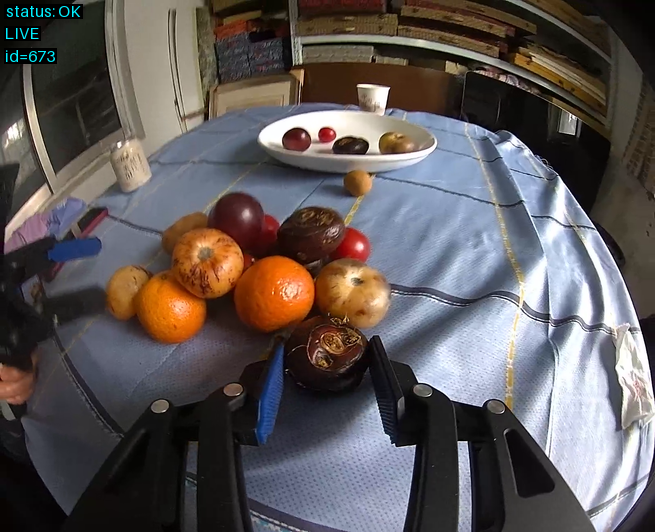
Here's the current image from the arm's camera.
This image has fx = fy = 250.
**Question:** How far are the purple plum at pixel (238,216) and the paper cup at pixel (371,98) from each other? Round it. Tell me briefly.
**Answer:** Roughly 48 cm in a straight line.

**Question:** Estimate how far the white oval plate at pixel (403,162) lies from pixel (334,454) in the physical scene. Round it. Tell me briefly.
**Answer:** Roughly 28 cm in a straight line.

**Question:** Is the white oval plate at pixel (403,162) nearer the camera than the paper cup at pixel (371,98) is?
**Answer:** yes

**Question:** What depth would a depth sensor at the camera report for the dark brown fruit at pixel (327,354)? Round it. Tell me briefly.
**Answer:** It's roughly 11 cm from the lens.

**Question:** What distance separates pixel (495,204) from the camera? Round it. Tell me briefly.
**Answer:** About 25 cm from the camera.

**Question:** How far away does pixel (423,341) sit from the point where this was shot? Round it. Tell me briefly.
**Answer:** It's 14 cm away.

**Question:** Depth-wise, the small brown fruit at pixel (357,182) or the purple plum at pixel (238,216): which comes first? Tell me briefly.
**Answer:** The purple plum is nearer the lens.

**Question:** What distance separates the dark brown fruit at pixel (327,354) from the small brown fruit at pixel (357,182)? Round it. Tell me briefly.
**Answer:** roughly 18 cm

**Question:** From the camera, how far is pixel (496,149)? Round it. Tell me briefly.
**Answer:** Roughly 36 cm.

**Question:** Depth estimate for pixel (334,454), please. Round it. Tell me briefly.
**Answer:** It's roughly 9 cm from the lens.

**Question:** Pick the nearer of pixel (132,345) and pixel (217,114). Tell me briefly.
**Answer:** Pixel (132,345), by the look of it.

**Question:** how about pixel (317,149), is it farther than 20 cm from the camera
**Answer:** yes

